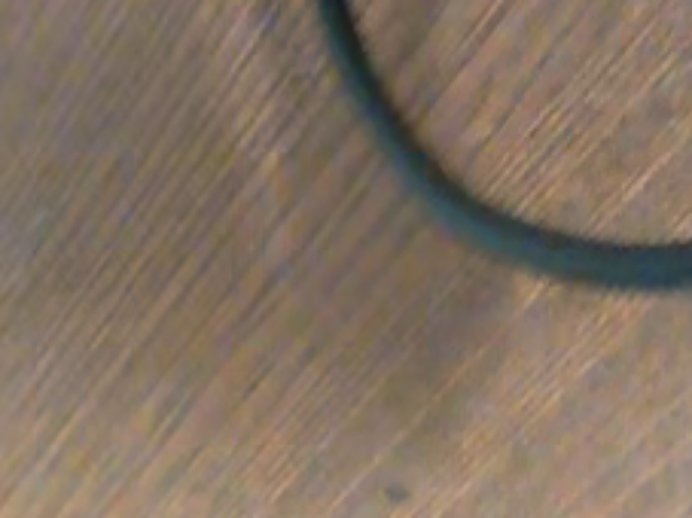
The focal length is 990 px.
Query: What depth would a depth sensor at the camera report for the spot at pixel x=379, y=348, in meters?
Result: 0.178 metres.
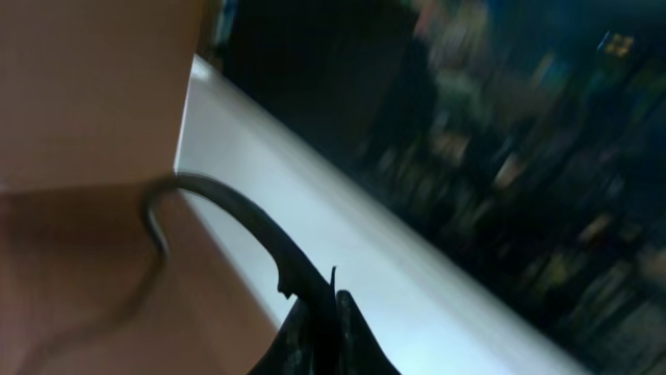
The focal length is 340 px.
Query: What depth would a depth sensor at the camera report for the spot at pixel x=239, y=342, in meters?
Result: 0.725 metres.
